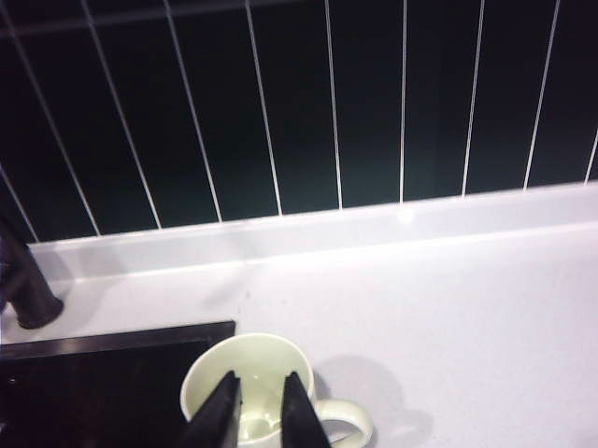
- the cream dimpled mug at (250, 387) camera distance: 33 cm
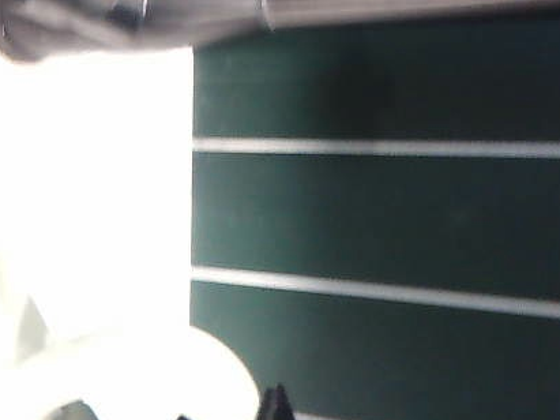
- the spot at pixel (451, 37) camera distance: 30 cm
